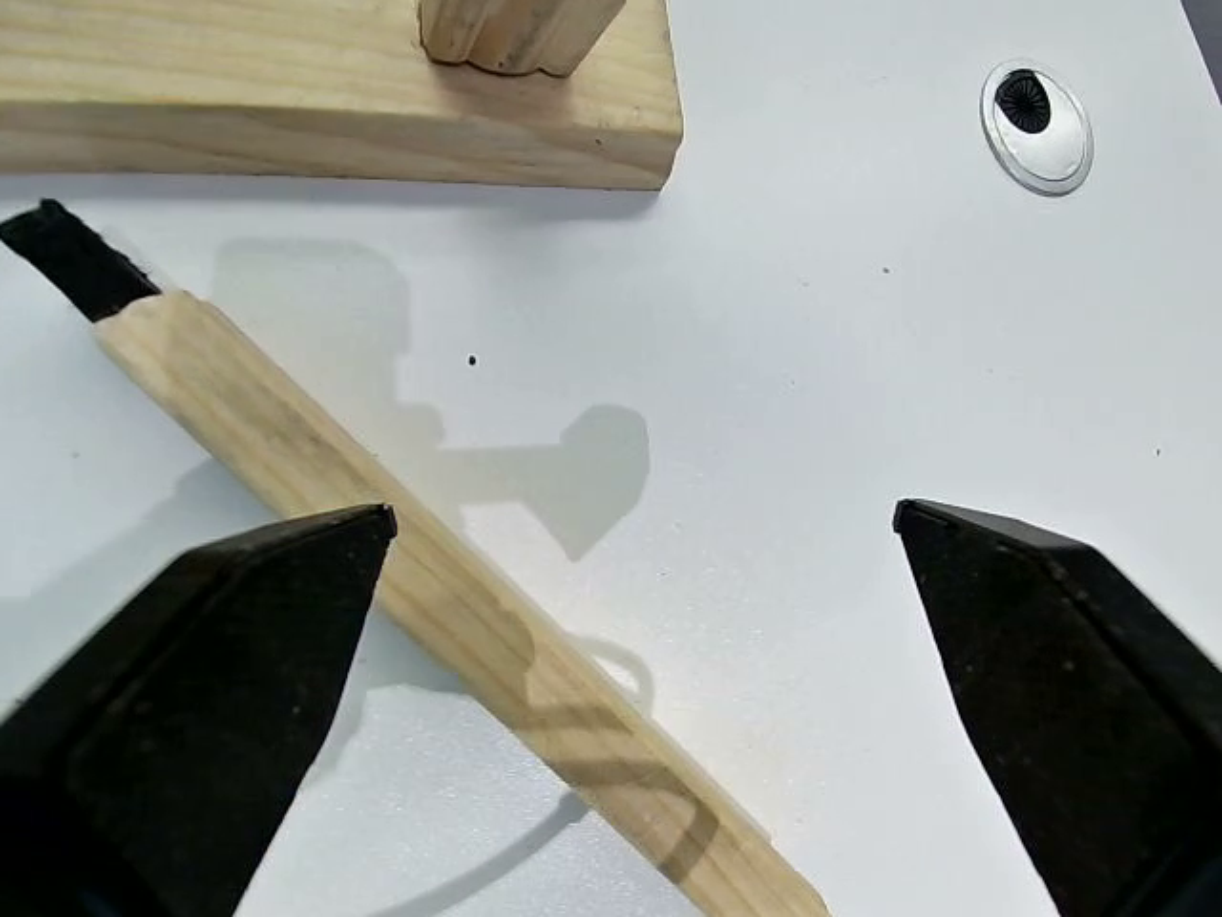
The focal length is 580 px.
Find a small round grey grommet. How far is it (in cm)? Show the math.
Position in the image: (1032, 121)
Edge pixels: (1004, 63), (1068, 191)
Size in the image = sqrt((1068 - 1004)**2 + (191 - 63)**2) = 143 px
Physical size ~ 5.9 cm
Distance = focal length * physical size / size in the image = 580 * 5.9 / 143 = 23.9 cm
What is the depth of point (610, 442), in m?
0.175
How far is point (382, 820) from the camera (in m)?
0.152
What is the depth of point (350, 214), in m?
0.160
